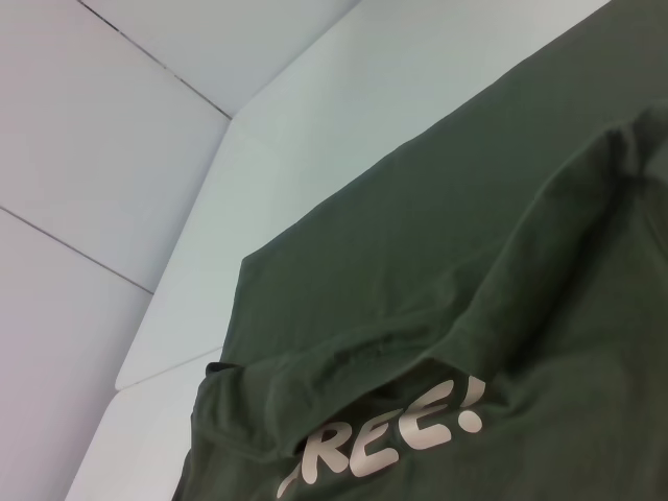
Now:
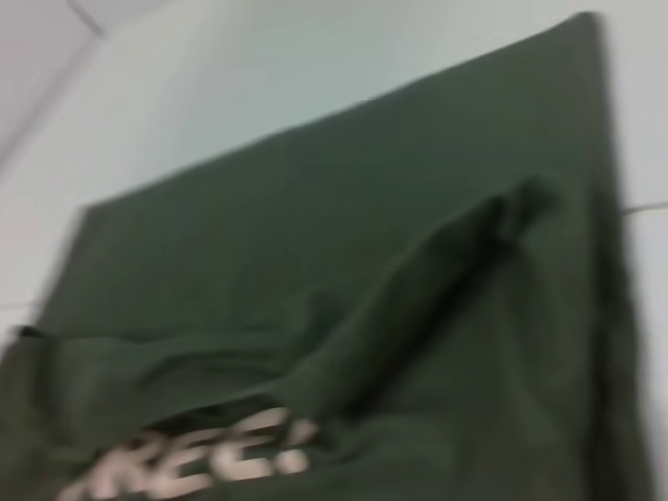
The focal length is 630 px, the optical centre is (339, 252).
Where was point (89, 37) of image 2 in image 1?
[220, 120]
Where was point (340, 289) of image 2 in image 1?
[482, 264]
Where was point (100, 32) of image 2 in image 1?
[230, 117]
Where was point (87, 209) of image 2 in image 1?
[246, 260]
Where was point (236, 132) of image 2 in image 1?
[359, 159]
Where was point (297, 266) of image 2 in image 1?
[438, 255]
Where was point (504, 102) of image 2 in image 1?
[606, 54]
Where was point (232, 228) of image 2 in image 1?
[372, 239]
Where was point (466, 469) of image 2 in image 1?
[637, 388]
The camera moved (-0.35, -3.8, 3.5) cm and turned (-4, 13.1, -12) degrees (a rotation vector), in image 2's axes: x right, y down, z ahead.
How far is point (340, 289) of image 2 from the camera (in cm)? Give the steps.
Match in image 1: (482, 264)
Lens distortion: small
Without the rotation = (482, 264) rotated by (4, -13.1, 12) degrees = (336, 234)
Disparity in y = 234 − 289 = -55 px
Pixels from centre = 234 − 252 = -18 px
Depth = (focal length × move down − pixels from centre × move ahead) ÷ disparity = (630 × (-3.8) − (-18) × 3.5) ÷ (-55) = (-2394 − (-63)) ÷ (-55) = -2331 ÷ (-55) = 42.4 cm
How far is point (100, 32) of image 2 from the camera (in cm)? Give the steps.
Match in image 1: (230, 117)
Lens distortion: small
Without the rotation = (230, 117) rotated by (4, -13.1, 12) degrees = (109, 23)
Disparity in x = 109 − 100 = 9 px, too small to triangulate
Depth ≈ 107.5 cm
